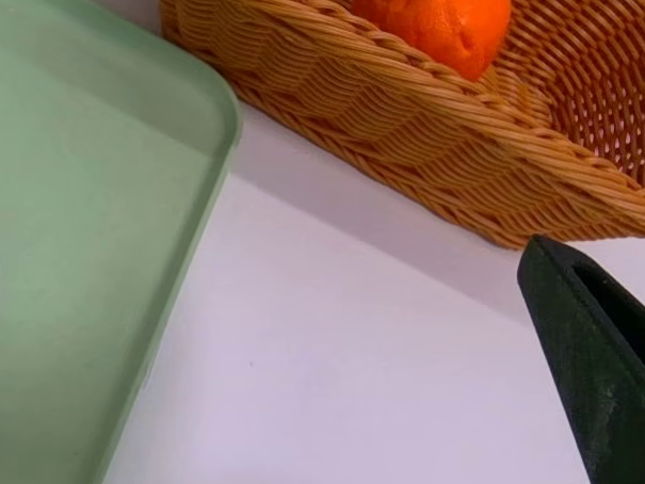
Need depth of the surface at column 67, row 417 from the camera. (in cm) 22.7 centimetres
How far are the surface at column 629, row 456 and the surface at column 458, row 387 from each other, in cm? 23.7 centimetres
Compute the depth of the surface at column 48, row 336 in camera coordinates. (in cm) 23.8 centimetres
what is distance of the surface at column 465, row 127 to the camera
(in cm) 29.6 centimetres
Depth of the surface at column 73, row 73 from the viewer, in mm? 301 millimetres
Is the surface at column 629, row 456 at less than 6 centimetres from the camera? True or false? false
